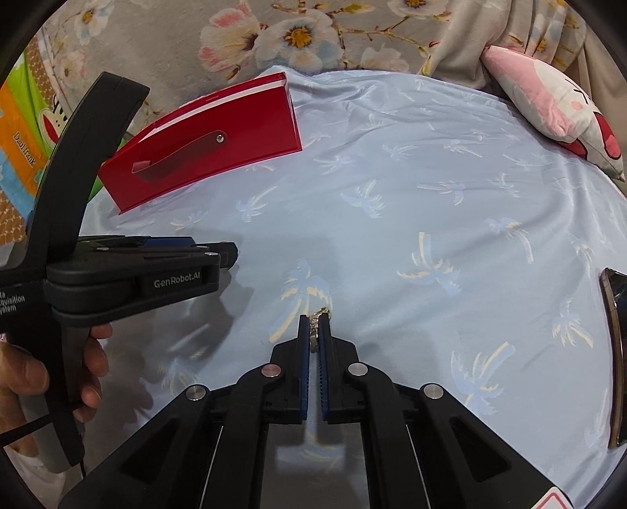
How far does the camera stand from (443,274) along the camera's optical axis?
0.143 m

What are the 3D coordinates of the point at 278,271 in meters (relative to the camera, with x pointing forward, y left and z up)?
(0.169, 0.026, -0.006)

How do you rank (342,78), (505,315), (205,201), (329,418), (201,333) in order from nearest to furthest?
1. (329,418)
2. (505,315)
3. (201,333)
4. (205,201)
5. (342,78)

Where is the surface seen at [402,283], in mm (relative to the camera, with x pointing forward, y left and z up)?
(145, -55, -12)

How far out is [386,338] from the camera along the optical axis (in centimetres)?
12.5

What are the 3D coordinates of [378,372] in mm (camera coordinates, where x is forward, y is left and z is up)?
(76, -22, -38)

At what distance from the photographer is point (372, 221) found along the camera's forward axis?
0.609 feet

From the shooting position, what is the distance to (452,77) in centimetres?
41.7

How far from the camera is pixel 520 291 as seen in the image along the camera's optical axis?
0.395 feet

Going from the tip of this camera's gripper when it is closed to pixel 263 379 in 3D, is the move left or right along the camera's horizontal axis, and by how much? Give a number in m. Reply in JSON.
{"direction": "left", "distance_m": 0.019}

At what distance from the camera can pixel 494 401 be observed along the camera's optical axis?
8.6 cm

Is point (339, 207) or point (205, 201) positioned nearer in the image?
point (339, 207)

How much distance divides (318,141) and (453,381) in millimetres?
315

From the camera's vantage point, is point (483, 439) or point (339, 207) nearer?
point (483, 439)

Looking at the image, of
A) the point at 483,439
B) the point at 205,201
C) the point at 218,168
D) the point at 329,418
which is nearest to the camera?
the point at 483,439

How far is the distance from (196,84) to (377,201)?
645 millimetres

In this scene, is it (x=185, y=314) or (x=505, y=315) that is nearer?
(x=505, y=315)

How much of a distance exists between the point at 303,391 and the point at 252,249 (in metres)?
0.135

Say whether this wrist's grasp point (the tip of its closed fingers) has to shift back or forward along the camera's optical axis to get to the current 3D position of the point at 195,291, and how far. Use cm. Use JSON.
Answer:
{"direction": "back", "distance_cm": 2.9}

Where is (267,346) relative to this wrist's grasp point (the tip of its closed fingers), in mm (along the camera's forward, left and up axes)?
(4, 29, -12)

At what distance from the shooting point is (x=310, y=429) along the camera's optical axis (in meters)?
0.100

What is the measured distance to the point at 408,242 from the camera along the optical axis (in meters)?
0.165

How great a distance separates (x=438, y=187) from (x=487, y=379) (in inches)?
6.80

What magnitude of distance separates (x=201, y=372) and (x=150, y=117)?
2.543ft

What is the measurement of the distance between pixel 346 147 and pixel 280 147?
86 millimetres

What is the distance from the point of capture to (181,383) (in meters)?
0.123

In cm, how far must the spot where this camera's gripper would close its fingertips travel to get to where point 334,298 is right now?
2.6
